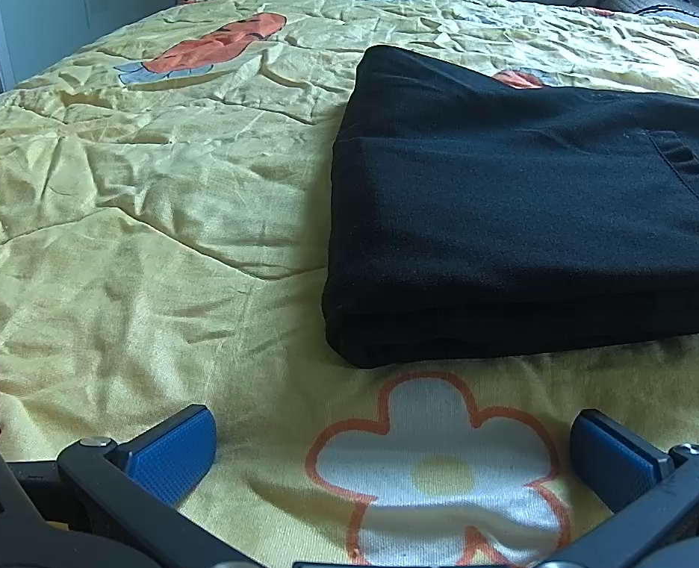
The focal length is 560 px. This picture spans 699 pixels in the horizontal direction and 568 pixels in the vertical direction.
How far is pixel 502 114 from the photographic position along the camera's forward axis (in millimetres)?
270

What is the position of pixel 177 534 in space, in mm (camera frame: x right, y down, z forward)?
(-25, 35, 71)

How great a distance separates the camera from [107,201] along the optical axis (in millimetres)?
256

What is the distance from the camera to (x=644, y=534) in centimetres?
6.7

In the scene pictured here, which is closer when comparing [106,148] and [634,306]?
[634,306]

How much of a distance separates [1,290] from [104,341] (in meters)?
0.066

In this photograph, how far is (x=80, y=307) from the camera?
0.195 m

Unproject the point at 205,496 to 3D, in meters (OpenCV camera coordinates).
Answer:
(-0.039, 0.056, 0.138)

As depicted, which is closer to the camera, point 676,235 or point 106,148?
point 676,235

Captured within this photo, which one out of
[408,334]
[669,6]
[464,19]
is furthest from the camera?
[669,6]

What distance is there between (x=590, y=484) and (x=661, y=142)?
0.193 metres

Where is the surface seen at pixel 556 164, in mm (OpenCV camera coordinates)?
(87, -51, 220)

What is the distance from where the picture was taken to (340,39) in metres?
0.481

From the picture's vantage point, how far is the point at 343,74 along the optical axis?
399 mm

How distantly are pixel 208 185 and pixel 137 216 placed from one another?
0.038m

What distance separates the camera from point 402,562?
120 mm

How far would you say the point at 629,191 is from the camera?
0.201 m

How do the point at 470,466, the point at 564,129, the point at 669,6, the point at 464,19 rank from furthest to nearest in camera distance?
the point at 669,6, the point at 464,19, the point at 564,129, the point at 470,466

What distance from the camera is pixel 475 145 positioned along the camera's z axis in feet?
0.817

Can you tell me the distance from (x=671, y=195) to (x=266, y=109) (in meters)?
0.246

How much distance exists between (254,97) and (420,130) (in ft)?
0.499

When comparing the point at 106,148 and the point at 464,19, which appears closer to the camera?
the point at 106,148

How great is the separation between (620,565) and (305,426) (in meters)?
0.106
